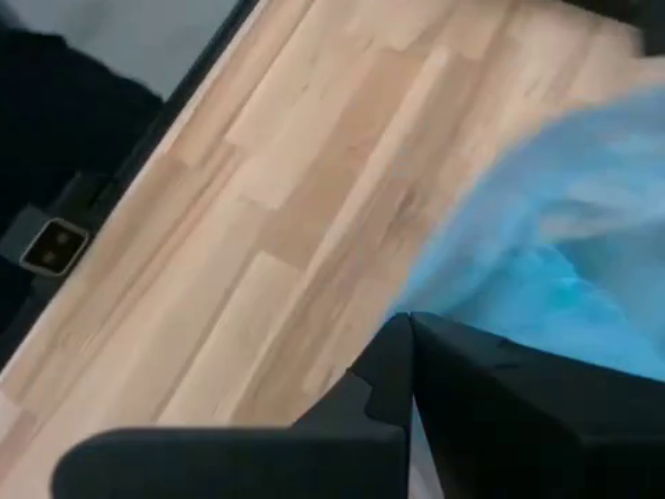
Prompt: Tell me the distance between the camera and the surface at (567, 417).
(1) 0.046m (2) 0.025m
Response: 1

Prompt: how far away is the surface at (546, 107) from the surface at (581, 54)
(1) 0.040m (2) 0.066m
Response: 2

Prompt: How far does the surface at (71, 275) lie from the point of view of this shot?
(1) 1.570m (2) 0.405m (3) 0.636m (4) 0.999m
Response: 2

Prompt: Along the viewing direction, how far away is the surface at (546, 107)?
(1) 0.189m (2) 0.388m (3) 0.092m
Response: 2

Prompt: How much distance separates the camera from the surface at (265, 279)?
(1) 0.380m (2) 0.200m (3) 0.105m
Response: 1

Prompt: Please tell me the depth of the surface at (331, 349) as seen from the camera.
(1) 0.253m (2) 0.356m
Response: 2

